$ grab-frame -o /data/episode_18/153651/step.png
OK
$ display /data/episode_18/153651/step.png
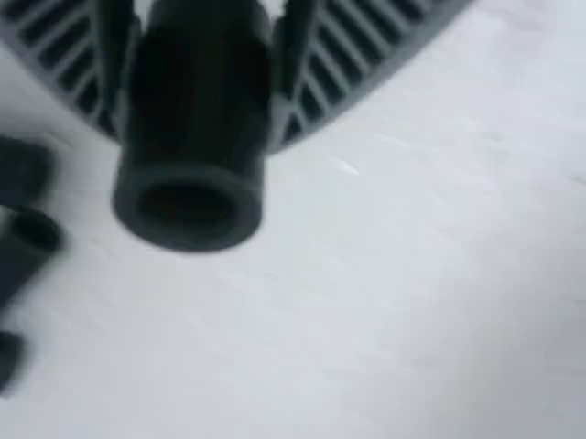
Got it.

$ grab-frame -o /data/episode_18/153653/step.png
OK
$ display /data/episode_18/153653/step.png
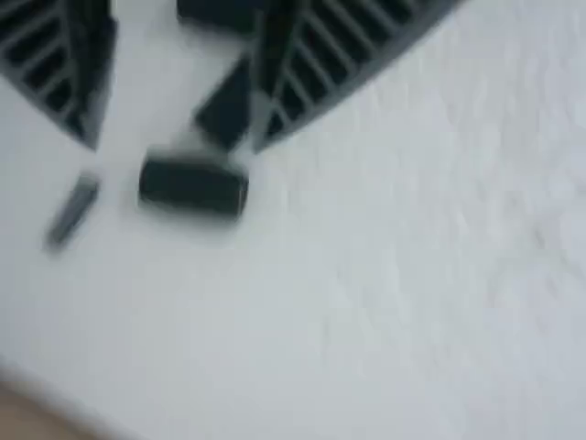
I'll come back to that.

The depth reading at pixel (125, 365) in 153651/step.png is 208mm.
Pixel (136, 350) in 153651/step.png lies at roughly 211mm from the camera.
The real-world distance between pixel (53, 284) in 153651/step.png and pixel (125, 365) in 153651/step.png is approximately 66mm.
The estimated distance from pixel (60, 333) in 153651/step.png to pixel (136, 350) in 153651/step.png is 44mm.
